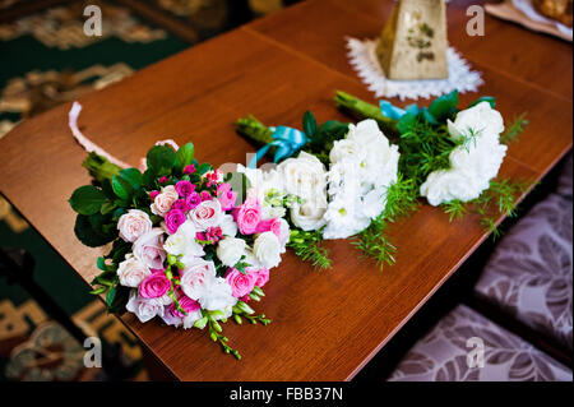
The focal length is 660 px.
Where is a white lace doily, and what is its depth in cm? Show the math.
Position in the image: (410, 87)
Edge pixels: (351, 64), (480, 84)
Size in the image = √((480 - 351)² + (84 - 64)²) = 131 px
Actual size ≈ 23.8 cm
Depth = focal length × actual size / size in the image = 660 × 23.8 / 131 = 119.9 cm
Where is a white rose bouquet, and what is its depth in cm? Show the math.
Position in the image: (179, 241)
Edge pixels: (79, 188), (263, 292)
Size in the image = √((263 - 79)² + (292 - 188)²) = 211 px
Actual size ≈ 24.8 cm
Depth = focal length × actual size / size in the image = 660 × 24.8 / 211 = 77.6 cm
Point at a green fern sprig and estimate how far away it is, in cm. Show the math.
Position in the image: (376, 243)
Edge pixels: (371, 221), (384, 264)
Size in the image = √((384 - 371)² + (264 - 221)²) = 45 px
Actual size ≈ 6.2 cm
Depth = focal length × actual size / size in the image = 660 × 6.2 / 45 = 90.9 cm
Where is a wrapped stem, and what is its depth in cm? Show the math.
Position in the image: (364, 111)
Edge pixels: (336, 95), (397, 130)
Size in the image = √((397 - 336)² + (130 - 95)²) = 70 px
Actual size ≈ 11.4 cm
Depth = focal length × actual size / size in the image = 660 × 11.4 / 70 = 107.5 cm
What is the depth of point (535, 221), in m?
1.193
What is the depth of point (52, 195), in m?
0.948
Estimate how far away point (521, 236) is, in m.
1.170
